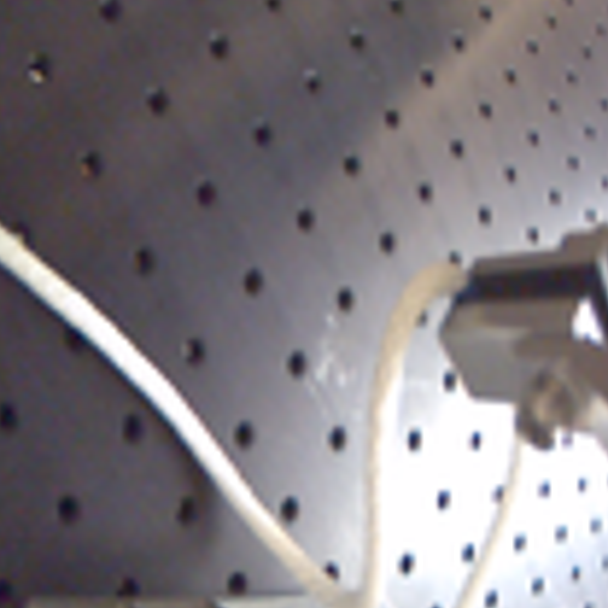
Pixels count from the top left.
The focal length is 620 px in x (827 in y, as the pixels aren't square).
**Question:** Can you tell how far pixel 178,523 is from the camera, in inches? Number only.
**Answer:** 6.7

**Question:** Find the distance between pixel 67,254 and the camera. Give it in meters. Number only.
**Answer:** 0.152

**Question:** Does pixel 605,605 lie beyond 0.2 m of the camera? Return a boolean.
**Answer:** True

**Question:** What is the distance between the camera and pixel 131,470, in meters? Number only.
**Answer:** 0.160

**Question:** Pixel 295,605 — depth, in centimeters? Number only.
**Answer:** 18.3

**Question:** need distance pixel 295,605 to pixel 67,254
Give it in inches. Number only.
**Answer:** 4.1

